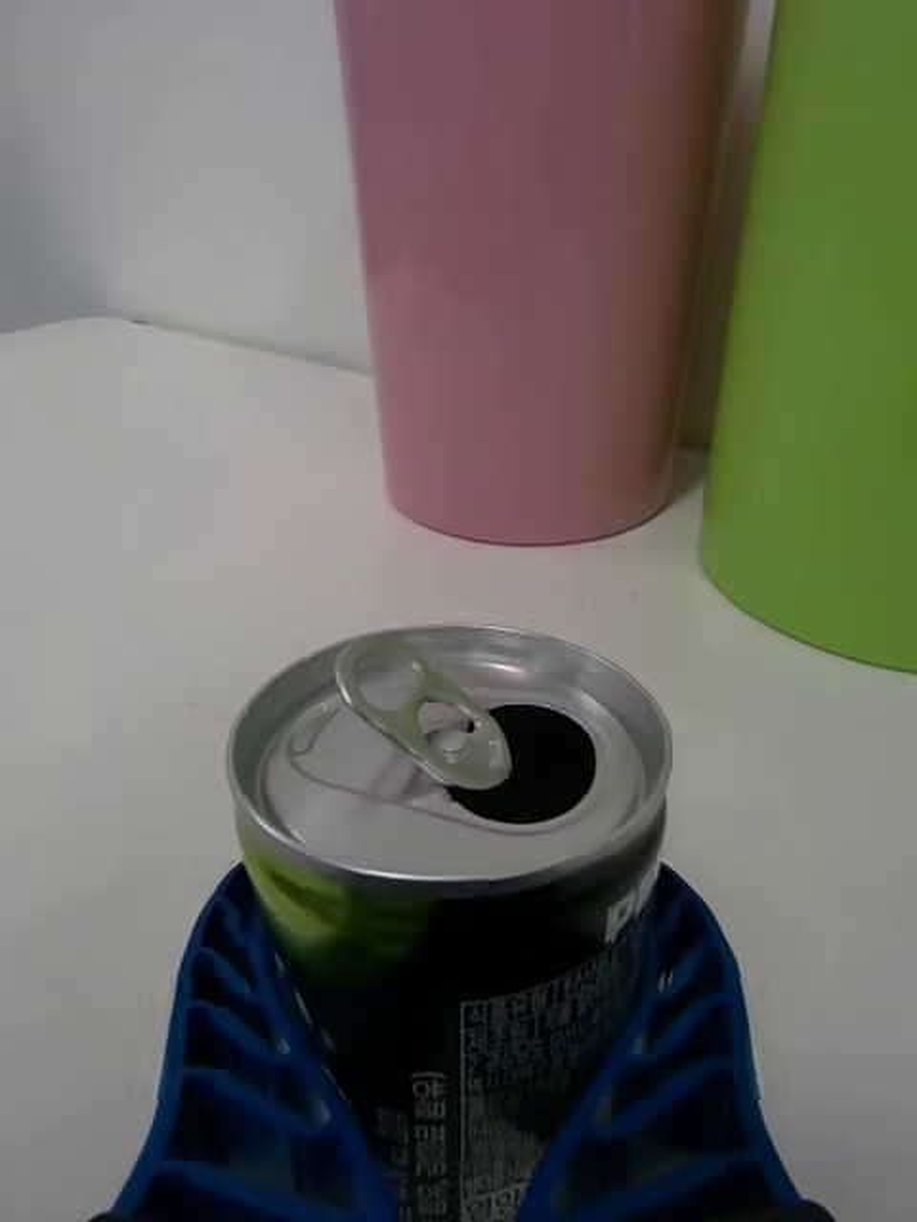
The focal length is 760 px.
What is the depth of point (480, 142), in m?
0.245
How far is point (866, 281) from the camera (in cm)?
20.6
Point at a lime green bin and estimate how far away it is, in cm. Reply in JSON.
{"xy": [812, 472], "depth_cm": 24.1}
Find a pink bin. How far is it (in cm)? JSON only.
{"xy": [533, 226], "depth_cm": 25.7}
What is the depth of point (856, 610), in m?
0.250
